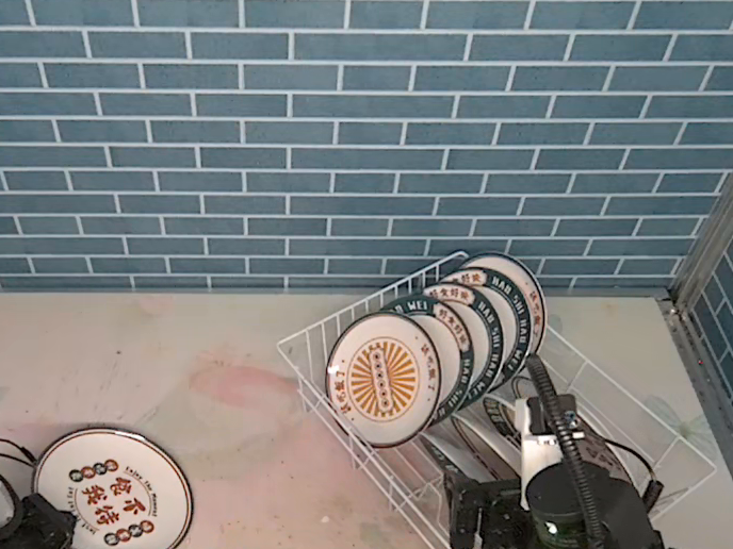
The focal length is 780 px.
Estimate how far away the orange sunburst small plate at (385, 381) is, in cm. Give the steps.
Real size: about 17.8 cm
Opposite edges: (385, 314), (385, 448)
Size in pixels = 448 - 314 = 134 px
Depth = focal length * real size / size in pixels = 780 * 17.8 / 134 = 103.6 cm
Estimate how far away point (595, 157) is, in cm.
108.3
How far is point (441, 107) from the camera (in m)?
1.02
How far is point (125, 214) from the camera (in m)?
1.16
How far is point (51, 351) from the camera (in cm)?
117.3
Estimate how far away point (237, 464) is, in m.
1.04
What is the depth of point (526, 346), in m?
1.03
